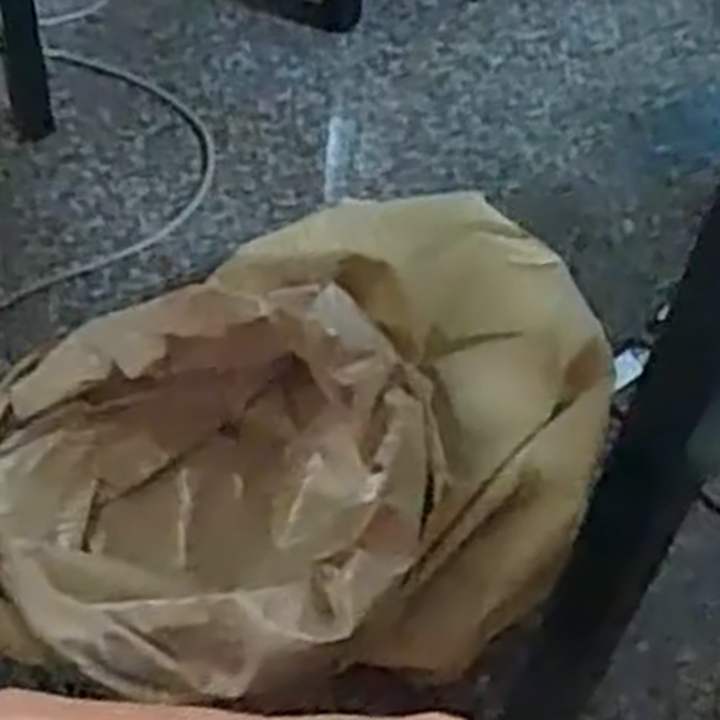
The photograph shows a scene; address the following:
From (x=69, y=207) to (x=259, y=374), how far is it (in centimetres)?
26.5

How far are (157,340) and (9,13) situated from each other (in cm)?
51.1

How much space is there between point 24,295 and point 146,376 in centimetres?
17.9

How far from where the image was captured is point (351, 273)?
3.160 ft

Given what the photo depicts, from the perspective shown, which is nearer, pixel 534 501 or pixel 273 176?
pixel 534 501

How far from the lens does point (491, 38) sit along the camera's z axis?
132.9cm

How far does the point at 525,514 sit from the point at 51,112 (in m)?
0.647

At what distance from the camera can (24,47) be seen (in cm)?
128.2

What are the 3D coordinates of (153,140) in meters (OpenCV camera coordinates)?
(-0.200, -0.214, 1.202)

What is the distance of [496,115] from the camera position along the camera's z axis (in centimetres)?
126.2

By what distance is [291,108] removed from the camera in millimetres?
1257

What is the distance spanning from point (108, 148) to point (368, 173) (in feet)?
0.832

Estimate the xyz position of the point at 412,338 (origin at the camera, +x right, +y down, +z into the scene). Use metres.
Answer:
(0.040, -0.018, 0.950)

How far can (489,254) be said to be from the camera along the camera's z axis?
3.244 feet

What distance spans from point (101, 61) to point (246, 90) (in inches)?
6.11

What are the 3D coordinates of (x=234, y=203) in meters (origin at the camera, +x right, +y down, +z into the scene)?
(-0.119, -0.149, 1.172)

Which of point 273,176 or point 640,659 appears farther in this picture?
point 273,176

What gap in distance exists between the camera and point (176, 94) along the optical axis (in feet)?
4.101

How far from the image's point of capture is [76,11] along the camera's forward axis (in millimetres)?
1303

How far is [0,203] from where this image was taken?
45.52 inches
